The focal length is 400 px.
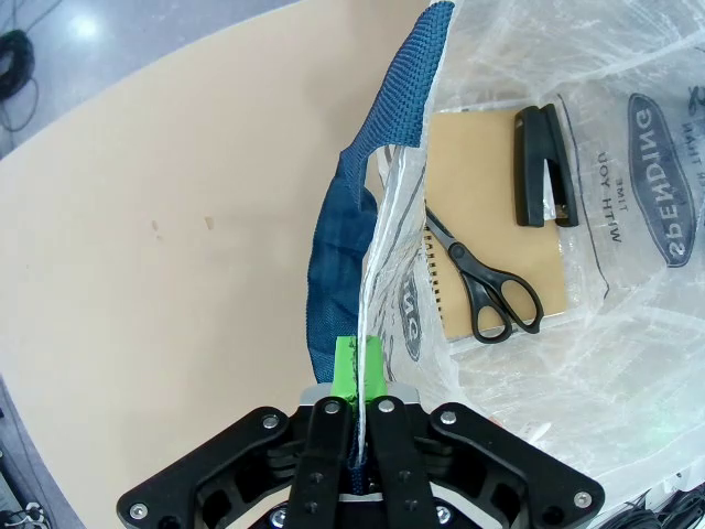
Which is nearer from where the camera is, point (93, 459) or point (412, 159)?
point (412, 159)

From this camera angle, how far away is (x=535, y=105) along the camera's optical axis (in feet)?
1.074

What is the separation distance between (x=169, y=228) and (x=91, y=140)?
144 millimetres

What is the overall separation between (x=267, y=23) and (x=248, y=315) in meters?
0.297

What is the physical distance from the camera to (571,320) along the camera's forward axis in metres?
0.341

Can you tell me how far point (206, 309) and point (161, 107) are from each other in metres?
0.212

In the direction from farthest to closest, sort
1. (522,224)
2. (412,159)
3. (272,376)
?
(272,376)
(522,224)
(412,159)

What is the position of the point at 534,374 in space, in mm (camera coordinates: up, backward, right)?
(-95, -329, 166)

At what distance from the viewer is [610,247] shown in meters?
0.308

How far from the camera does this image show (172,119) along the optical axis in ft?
1.166

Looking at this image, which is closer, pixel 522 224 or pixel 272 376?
pixel 522 224

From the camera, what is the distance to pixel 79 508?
0.383 metres

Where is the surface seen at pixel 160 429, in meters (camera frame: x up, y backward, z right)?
(-0.174, -0.378, -0.209)

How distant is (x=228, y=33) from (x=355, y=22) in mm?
131

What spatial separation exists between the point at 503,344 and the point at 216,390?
0.284 metres

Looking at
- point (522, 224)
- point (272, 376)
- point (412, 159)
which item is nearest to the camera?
point (412, 159)

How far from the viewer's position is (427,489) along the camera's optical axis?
0.077 meters

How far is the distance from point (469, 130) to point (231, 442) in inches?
13.55

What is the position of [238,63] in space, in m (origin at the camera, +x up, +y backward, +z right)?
(0.206, -0.352, -0.113)

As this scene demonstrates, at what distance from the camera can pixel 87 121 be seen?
13.87 inches

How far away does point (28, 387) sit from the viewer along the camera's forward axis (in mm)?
371

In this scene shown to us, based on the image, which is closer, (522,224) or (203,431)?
(522,224)

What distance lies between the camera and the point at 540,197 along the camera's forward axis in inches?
12.80
